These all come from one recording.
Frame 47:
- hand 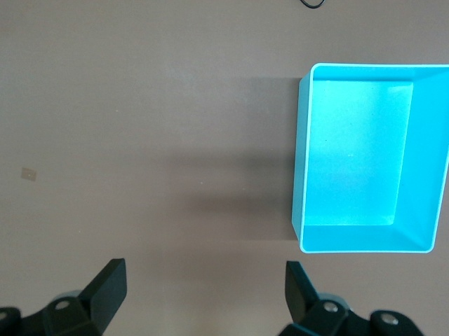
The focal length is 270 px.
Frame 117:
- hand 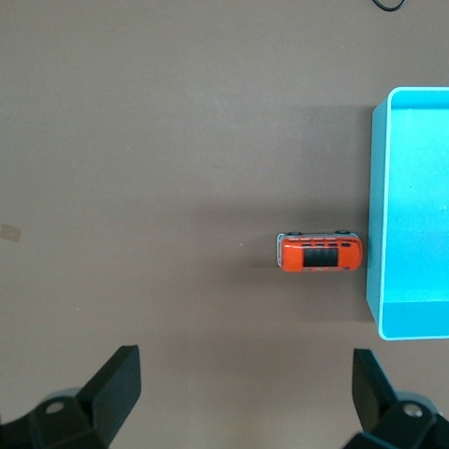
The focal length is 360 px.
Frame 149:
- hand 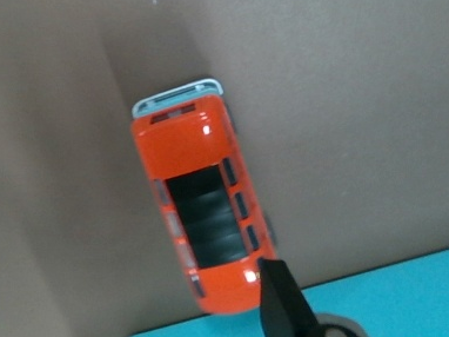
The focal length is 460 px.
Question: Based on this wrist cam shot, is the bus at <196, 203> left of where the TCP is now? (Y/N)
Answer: N.

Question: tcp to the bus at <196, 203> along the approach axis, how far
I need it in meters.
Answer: Approximately 0.054 m.

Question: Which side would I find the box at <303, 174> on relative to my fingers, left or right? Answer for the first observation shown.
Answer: Right.

